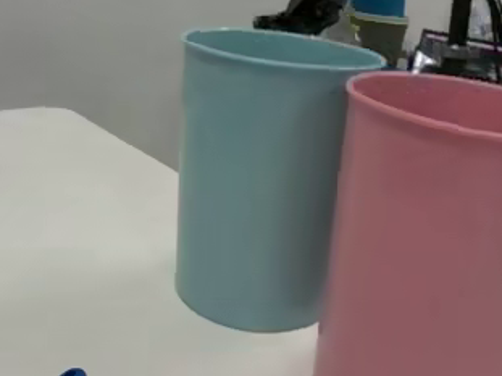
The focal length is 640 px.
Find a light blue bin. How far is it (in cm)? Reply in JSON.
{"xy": [263, 137], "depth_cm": 45.6}
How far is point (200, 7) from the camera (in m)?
1.777
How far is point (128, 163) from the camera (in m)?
0.843
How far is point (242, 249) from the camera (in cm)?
49.6
